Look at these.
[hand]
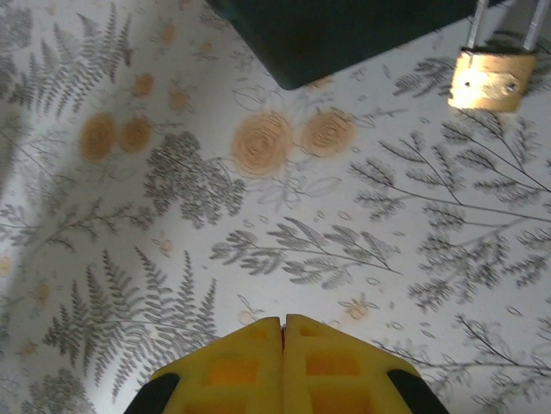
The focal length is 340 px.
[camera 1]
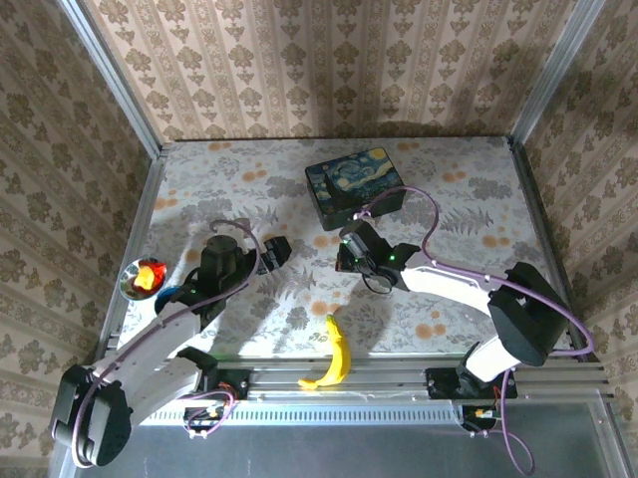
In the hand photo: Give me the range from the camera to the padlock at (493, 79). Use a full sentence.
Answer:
The camera depth at the padlock at (493, 79) is 0.147 m.
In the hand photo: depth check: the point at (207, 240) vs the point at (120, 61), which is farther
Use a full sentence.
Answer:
Given the point at (207, 240) and the point at (120, 61), the farther one from the lens is the point at (120, 61).
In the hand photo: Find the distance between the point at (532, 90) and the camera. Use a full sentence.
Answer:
Seen from the camera, the point at (532, 90) lies at a depth of 0.157 m.
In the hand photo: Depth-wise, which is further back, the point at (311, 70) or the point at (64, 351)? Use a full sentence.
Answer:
Looking at the point at (311, 70) and the point at (64, 351), the one further back is the point at (64, 351).
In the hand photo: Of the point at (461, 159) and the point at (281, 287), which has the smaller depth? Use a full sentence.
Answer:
Looking at the point at (461, 159) and the point at (281, 287), the camera sits closer to the point at (461, 159).
